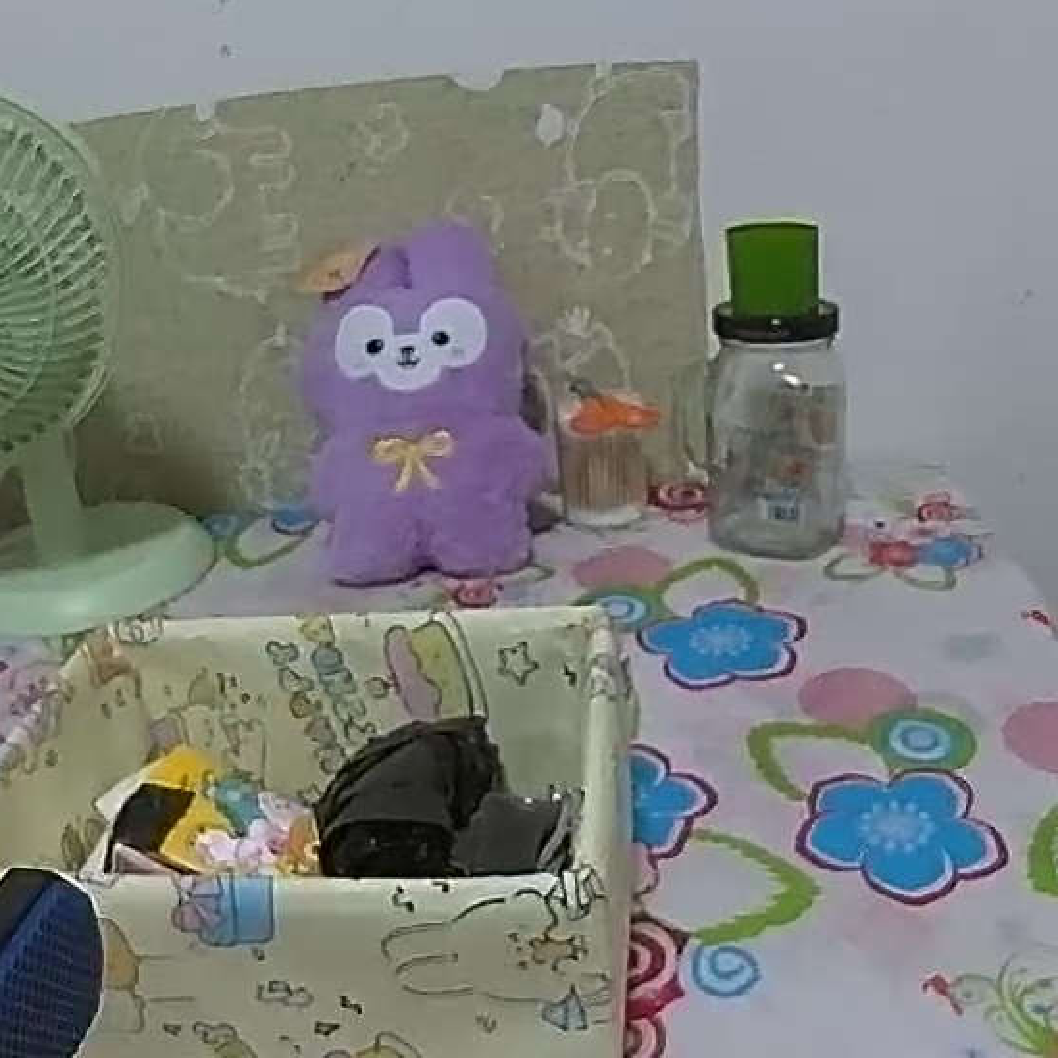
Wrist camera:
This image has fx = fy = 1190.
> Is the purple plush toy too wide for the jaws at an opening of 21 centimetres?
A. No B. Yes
A
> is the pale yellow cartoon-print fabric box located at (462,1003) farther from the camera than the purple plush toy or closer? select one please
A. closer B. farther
A
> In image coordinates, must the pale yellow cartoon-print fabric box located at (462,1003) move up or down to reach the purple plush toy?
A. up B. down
A
